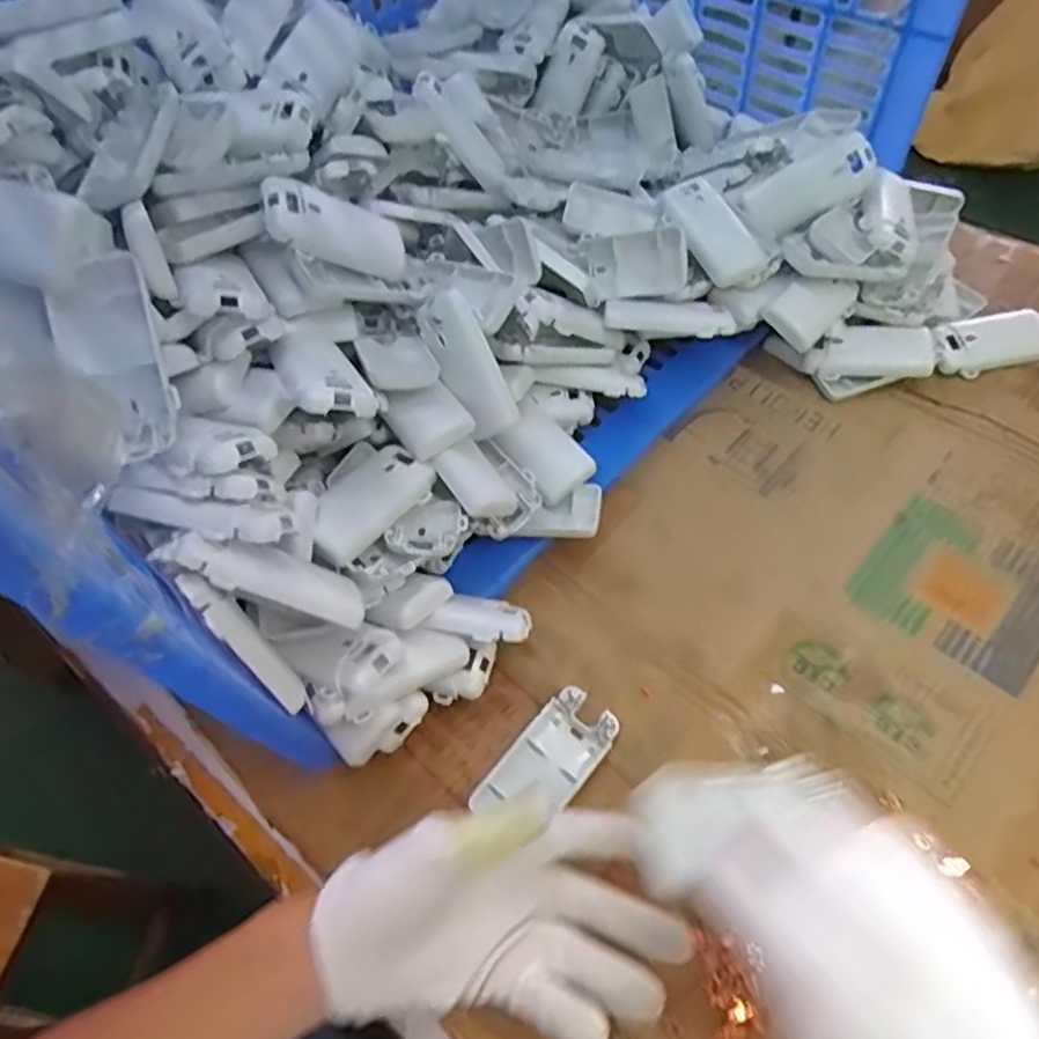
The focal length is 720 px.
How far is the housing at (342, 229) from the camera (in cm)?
45.8
